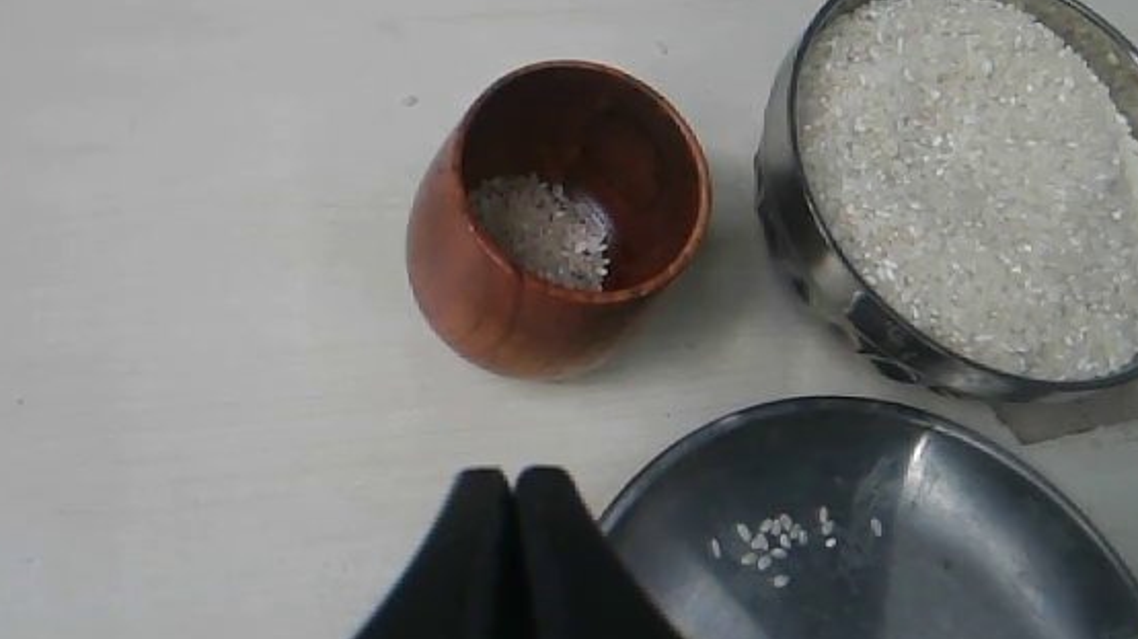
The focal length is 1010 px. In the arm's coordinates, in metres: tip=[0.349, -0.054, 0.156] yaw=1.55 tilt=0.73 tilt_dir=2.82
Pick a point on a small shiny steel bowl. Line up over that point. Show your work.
Small shiny steel bowl: at (806, 251)
Where the gripper would land: (347, 588)
Error right in the picture ≈ 0.114 m
Error up in the picture ≈ 0.088 m
Picture right, in the arm's axes = (cos(yaw), sin(yaw)) = (cos(1.55), sin(1.55)) = (0.021, 1.000)
Picture up, in the arm's axes = (-sin(yaw), cos(yaw)) = (-1.000, 0.021)
Move = error right * picture right + error up * picture up = 0.114 * (0.021, 1.000) + 0.088 * (-1.000, 0.021) = (-0.086, 0.116) m
Target = tip + move = (0.349, -0.054) + (-0.086, 0.116) = (0.263, 0.062) m
Length of the move = sqrt((-0.086)^2 + 0.116^2) = 0.144 m
Lined up already (within 0.02 m)? 0.144 >= 0.02, so no
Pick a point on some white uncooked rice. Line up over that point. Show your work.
White uncooked rice: at (980, 177)
Where the gripper would land: (347, 588)
Error right in the picture ≈ 0.173 m
Error up in the picture ≈ 0.116 m
Picture right, in the arm's axes = (cos(yaw), sin(yaw)) = (cos(1.55), sin(1.55)) = (0.021, 1.000)
Picture up, in the arm's axes = (-sin(yaw), cos(yaw)) = (-1.000, 0.021)
Move = error right * picture right + error up * picture up = 0.173 * (0.021, 1.000) + 0.116 * (-1.000, 0.021) = (-0.112, 0.175) m
Target = tip + move = (0.349, -0.054) + (-0.112, 0.175) = (0.237, 0.121) m
Length of the move = sqrt((-0.112)^2 + 0.175^2) = 0.208 m
Lined up already (within 0.02 m)? 0.208 >= 0.02, so no
